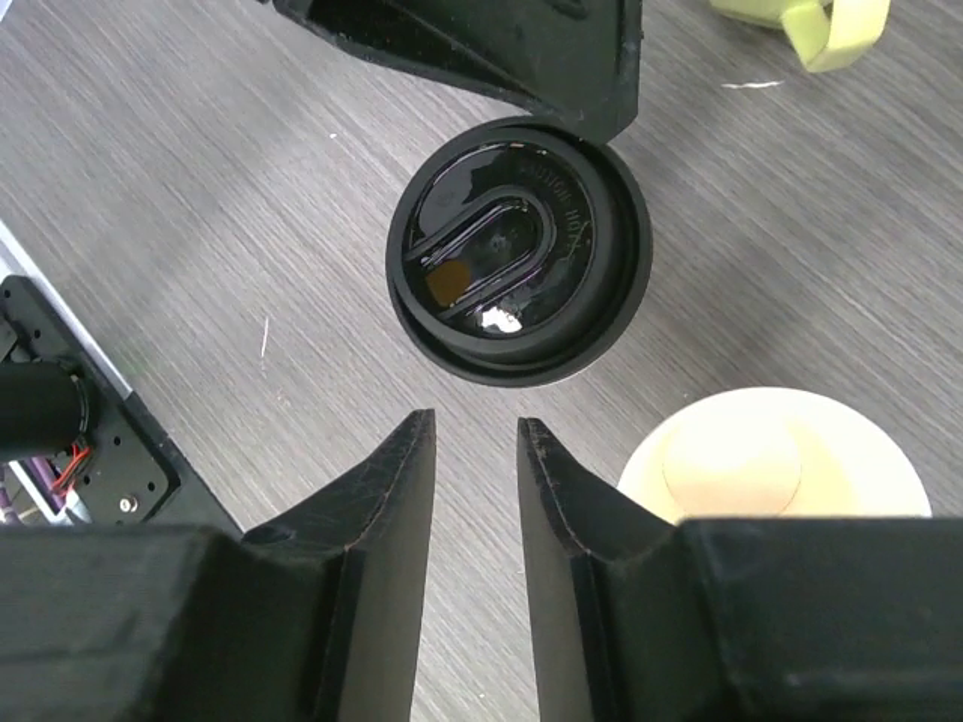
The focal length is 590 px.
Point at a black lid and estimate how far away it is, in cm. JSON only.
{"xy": [519, 239], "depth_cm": 17.9}
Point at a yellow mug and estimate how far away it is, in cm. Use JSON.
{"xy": [828, 41], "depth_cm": 18.2}
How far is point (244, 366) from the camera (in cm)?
36.3
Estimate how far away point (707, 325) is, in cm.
27.9
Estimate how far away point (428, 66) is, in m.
0.11
